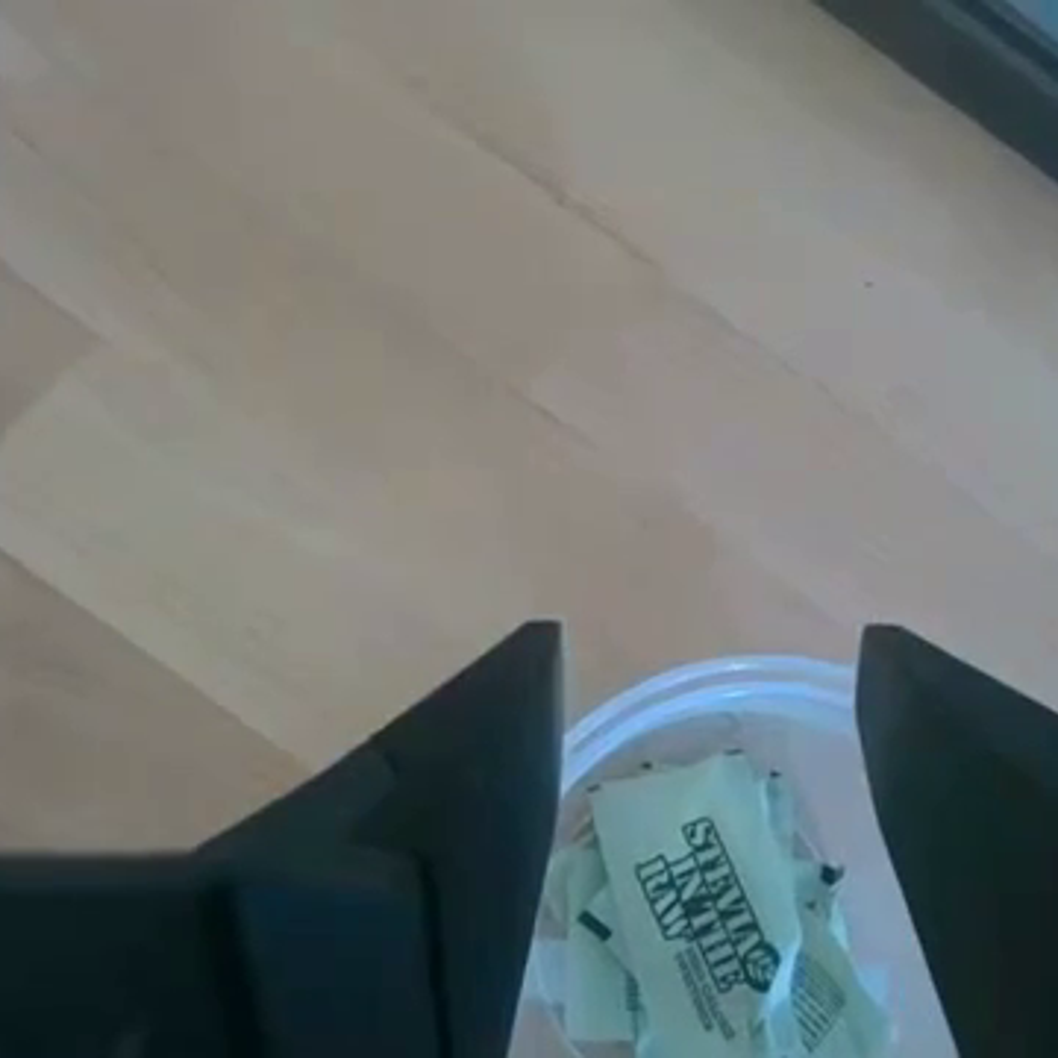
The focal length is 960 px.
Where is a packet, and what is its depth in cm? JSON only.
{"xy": [697, 865], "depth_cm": 18.2}
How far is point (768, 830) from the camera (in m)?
0.189
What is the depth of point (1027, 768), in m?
0.073
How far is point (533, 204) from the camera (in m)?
0.239
